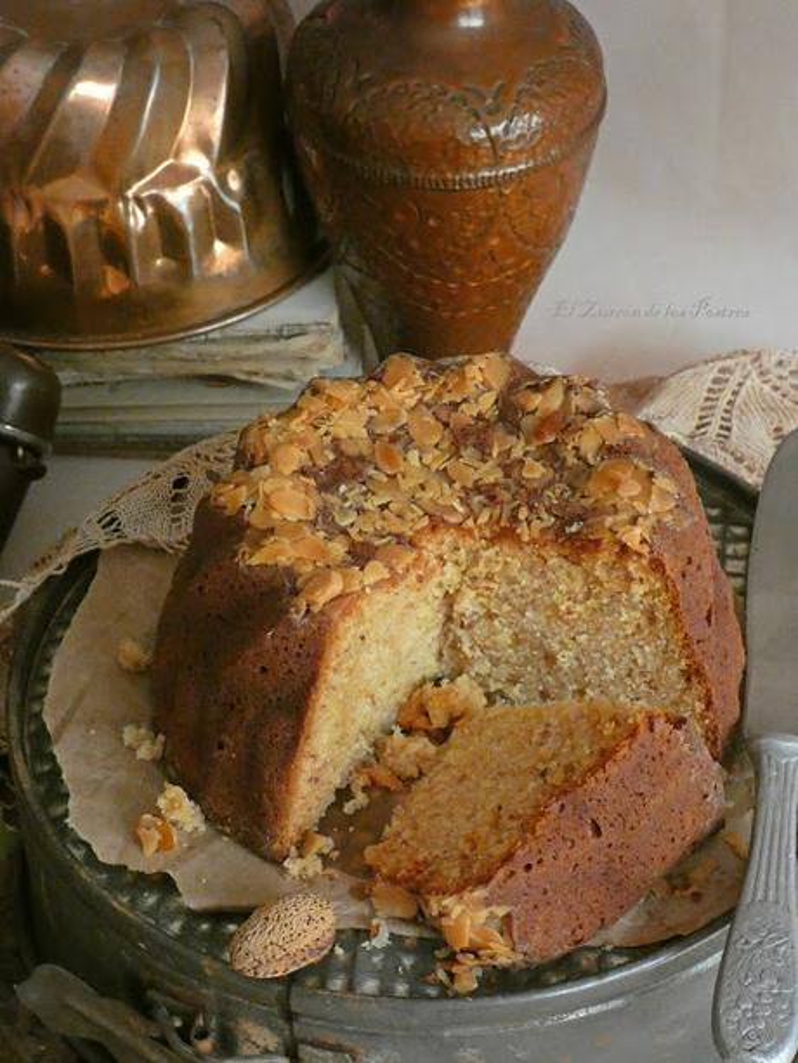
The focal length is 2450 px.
**Question:** Give an estimate of the distance between the parchment paper at [222, 859] and the cake slice at [550, 824]. Reply in plain English.
**Answer:** About 101 mm, straight-line.

**Question:** Give an estimate of the distance between point [396, 325] and point [264, 881]. Reply in plain English.
**Answer:** About 298 mm, straight-line.

**Question:** Give an estimate of the distance between point [115, 647] and point [630, 590]. Reply in plain English.
**Answer:** About 171 mm, straight-line.

**Question:** What's the range from the camera to the cake slice at [550, 824]? Reply in plain English.
**Answer:** 687 mm from the camera.

**Question:** Say the depth of the parchment paper at [222, 859]. Reply in plain English.
**Answer:** Its depth is about 719 mm.

**Question:** Work out how far point [115, 647] is from the camera's viewpoint. Reply in plain English.
**Answer:** It's about 788 mm away.

